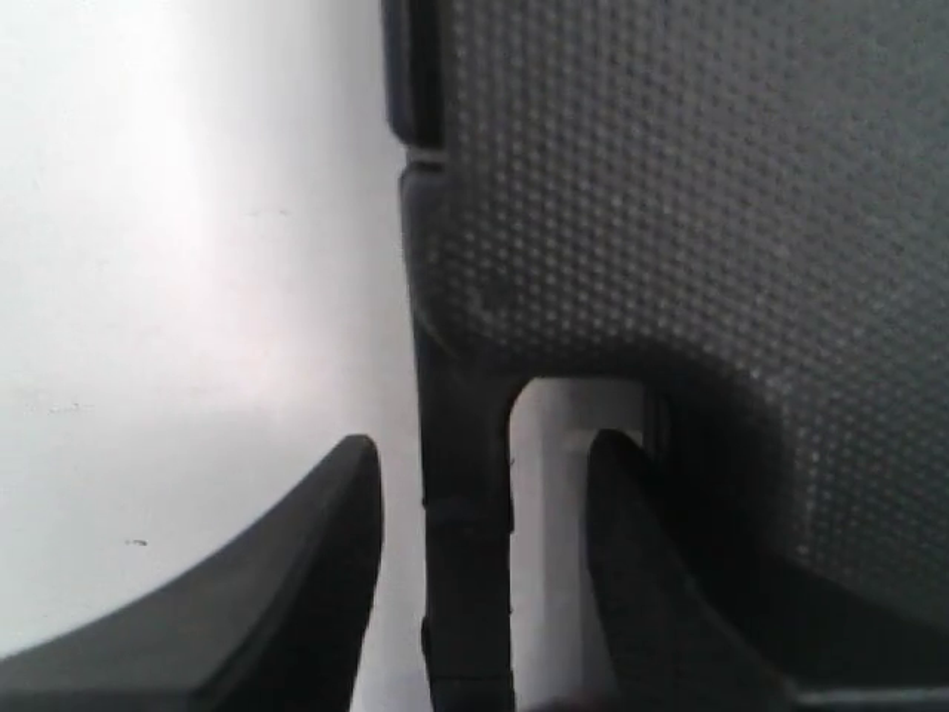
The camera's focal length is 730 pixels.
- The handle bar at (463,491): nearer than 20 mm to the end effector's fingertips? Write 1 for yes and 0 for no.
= 1
